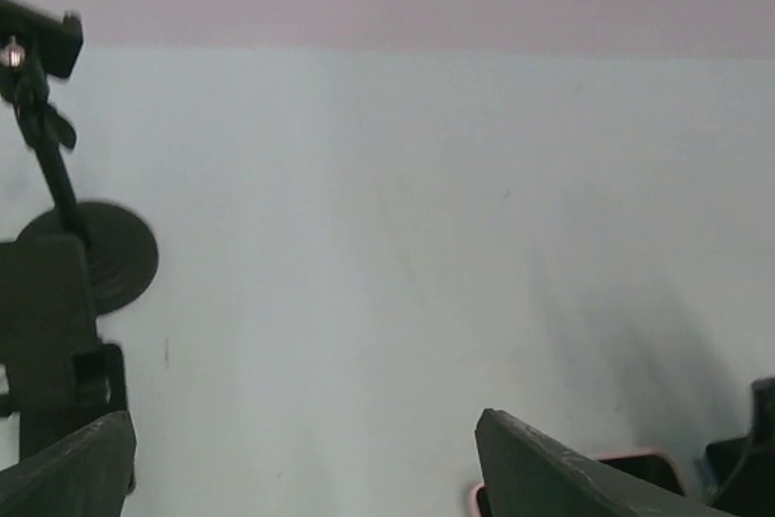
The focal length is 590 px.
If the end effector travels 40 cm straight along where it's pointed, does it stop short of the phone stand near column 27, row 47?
no

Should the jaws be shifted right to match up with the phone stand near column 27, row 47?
no

